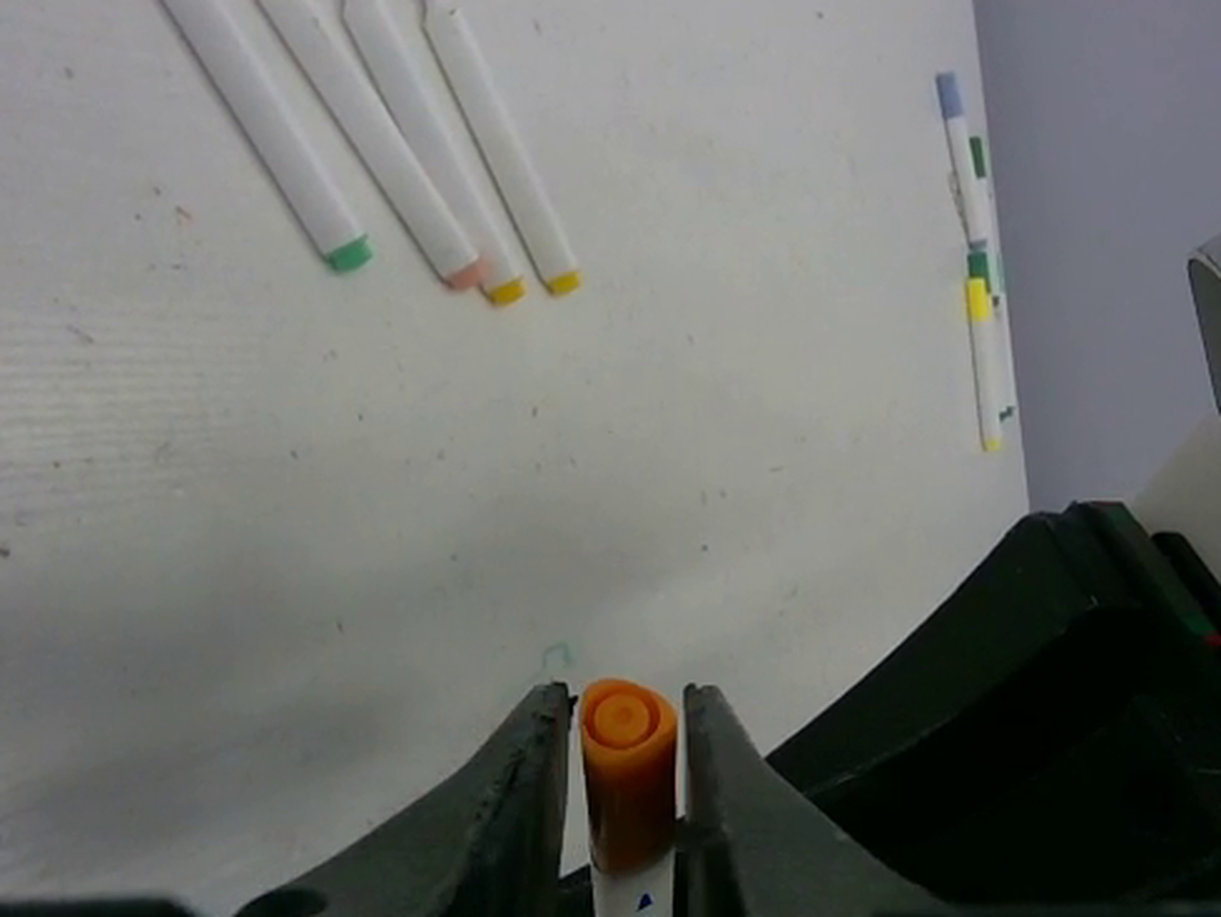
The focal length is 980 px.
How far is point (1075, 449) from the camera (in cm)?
79.4
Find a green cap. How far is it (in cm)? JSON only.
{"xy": [347, 257], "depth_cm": 25.9}
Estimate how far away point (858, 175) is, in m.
0.55
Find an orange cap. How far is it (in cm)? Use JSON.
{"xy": [624, 723], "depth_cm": 11.9}
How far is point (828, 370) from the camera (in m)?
0.50
